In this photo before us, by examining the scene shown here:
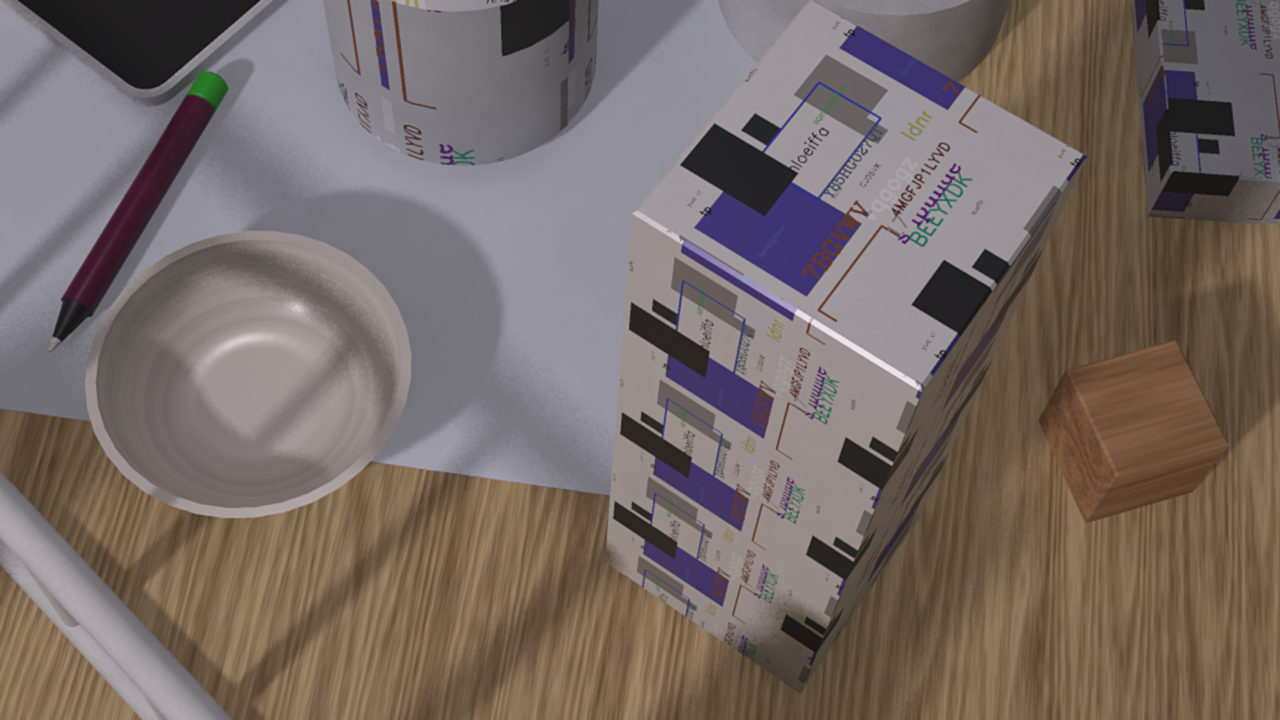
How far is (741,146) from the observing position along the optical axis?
375 millimetres

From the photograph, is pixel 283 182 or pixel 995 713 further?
pixel 283 182

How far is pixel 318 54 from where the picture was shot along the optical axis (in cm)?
61.5

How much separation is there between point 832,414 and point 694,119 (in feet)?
0.81

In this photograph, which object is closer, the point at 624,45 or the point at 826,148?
the point at 826,148

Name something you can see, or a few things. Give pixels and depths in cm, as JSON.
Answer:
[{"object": "cube", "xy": [1131, 430], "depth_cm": 52.5}, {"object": "pen", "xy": [139, 204], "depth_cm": 57.4}]

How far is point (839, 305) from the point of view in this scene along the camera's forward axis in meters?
0.36

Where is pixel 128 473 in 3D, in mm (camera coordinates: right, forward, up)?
(-141, 515, -31)

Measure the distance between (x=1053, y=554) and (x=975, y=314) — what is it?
0.668 feet

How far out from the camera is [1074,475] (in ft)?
1.80

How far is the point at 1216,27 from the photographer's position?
60.4cm

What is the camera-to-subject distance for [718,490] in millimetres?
447

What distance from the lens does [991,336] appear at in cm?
41.8

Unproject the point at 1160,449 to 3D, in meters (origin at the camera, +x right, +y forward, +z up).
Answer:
(0.146, 0.523, -0.025)

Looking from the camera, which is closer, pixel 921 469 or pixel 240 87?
pixel 921 469

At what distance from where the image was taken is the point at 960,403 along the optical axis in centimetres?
44.7

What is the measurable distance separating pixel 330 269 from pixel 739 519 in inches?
6.57

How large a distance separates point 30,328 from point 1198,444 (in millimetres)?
345
